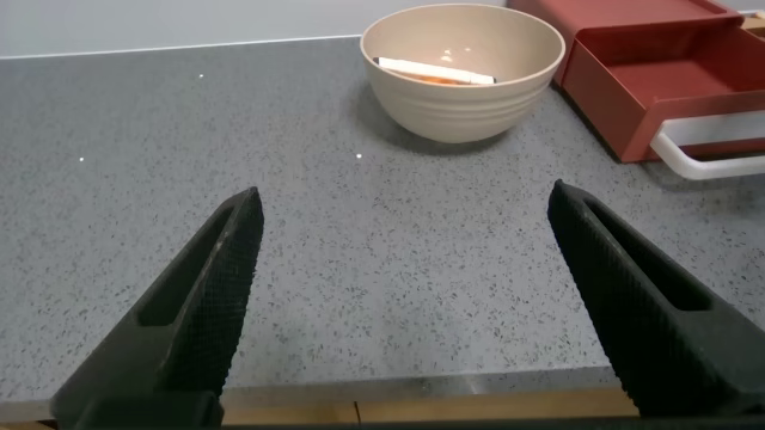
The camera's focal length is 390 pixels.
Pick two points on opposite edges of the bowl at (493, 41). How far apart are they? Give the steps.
True size: about 16.4 cm
Opposite edges: (367, 74), (552, 74)
Apparent size = 552 - 367 = 185 px
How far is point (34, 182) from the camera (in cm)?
40.4
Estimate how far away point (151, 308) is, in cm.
7.6
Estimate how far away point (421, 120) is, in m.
0.366
